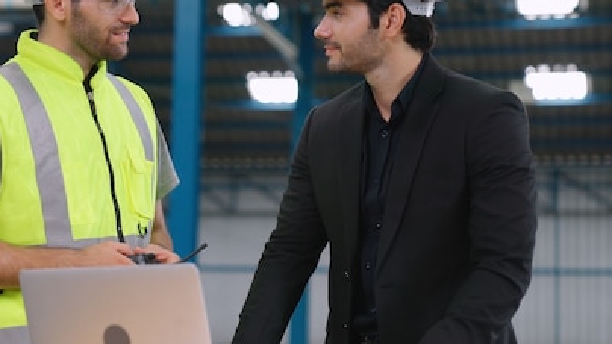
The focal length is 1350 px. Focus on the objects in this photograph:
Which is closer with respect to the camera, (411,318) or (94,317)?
(94,317)

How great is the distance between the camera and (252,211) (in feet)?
99.3

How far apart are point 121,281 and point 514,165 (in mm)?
1449

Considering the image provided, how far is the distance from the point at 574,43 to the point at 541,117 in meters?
3.64

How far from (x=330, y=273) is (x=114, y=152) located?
0.78 m

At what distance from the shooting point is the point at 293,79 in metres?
25.4

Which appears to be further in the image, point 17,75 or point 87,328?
point 17,75

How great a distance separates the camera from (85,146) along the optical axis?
162 inches

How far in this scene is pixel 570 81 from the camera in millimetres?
24515

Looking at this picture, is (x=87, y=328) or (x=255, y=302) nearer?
(x=87, y=328)

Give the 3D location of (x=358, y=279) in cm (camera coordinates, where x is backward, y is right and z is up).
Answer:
(-400, 15, -32)

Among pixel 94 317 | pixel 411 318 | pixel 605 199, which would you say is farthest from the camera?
pixel 605 199

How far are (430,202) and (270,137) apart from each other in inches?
967

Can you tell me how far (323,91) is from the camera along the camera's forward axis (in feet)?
84.5

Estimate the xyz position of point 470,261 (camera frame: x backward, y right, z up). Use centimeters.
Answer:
(-393, 48, -26)

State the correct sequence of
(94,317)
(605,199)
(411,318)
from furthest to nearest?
(605,199) → (411,318) → (94,317)

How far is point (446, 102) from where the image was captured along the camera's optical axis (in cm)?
403

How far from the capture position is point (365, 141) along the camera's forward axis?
4.12m

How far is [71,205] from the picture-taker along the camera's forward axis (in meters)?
4.01

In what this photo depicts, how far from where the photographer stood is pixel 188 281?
2.73 m

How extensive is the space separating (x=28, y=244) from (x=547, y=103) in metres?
21.8

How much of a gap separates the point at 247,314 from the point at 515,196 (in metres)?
0.86

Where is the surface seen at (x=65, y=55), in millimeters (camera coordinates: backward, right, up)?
(-4252, -760, 369)
